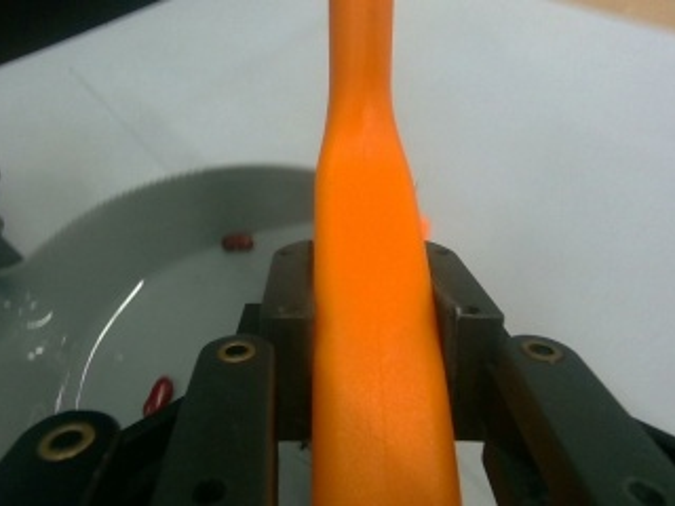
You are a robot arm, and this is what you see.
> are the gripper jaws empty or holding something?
holding something
> What's the spatial distance between the dish seen at 127,285 and the spot seen at 376,262 in mm?
151 mm.
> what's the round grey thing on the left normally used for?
It's normally used for holding or serving food.
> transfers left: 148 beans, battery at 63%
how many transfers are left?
148 beans
> Could you estimate how far the spot seen at 376,262 is from the camera in mm?
89 mm.
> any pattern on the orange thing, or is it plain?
plain, solid orange
